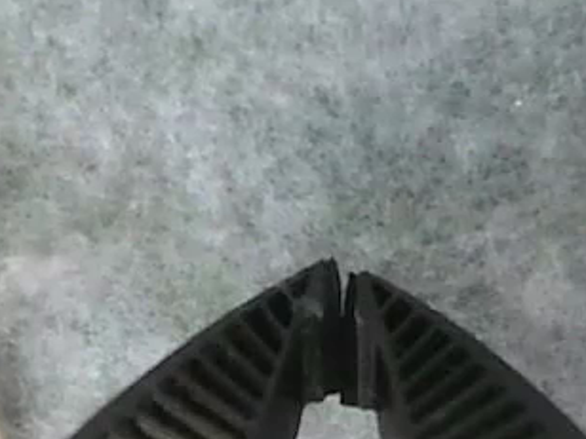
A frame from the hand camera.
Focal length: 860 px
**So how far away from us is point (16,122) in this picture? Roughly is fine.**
132 millimetres

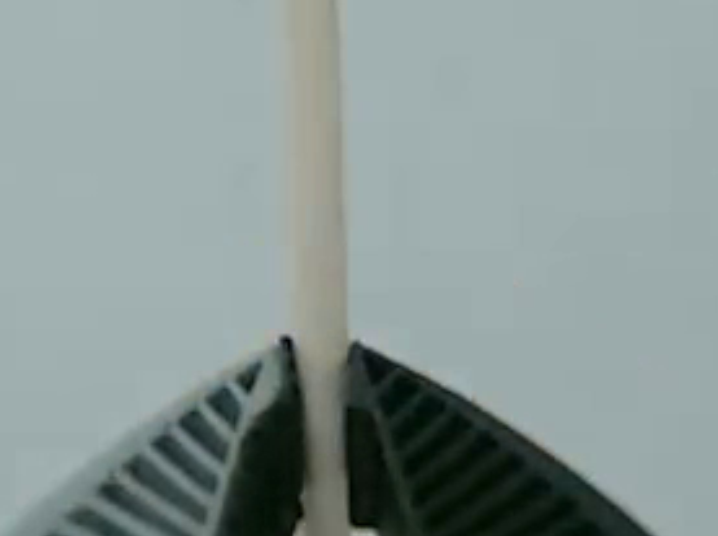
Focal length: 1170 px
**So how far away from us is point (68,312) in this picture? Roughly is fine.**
332 millimetres

